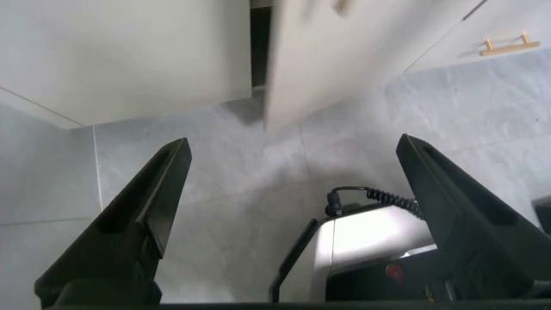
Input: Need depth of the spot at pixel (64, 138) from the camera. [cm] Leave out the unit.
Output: 61.0
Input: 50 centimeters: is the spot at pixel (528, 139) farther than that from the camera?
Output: yes
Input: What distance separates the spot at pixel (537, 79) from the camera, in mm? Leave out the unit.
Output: 878
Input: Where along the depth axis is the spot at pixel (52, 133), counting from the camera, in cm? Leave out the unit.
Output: 57.9
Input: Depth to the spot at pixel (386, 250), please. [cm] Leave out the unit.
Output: 51.4
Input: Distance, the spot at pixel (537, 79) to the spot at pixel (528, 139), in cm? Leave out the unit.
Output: 22.7
